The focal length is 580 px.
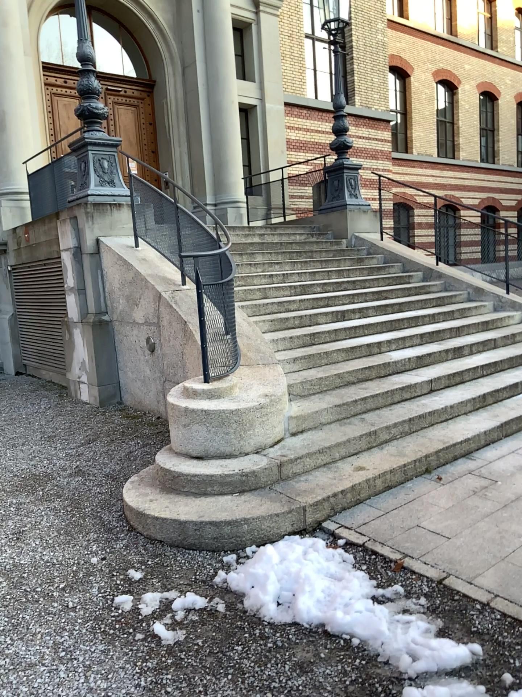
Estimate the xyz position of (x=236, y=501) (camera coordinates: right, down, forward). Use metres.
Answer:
(-0.14, 0.94, 3.37)

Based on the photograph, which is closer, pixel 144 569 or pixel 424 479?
pixel 144 569

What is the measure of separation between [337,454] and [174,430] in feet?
3.71

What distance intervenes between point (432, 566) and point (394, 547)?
0.80ft

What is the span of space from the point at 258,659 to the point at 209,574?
66 cm

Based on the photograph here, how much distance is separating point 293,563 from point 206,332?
2091 mm

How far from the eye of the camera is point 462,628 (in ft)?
7.99

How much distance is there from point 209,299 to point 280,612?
2.37 m

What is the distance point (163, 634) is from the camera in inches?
97.5

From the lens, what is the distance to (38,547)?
10.7 feet

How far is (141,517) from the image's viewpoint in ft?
11.0

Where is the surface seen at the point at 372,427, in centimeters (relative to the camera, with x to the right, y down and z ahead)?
(85, 65, 434)

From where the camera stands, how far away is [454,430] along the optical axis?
452 cm

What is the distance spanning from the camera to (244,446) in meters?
3.78

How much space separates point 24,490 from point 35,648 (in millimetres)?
1772

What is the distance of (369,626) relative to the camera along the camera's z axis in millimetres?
2453

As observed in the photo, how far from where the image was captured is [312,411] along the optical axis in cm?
436

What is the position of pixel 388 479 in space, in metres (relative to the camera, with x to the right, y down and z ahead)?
(0.87, 0.93, 3.87)

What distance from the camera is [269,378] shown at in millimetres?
4230
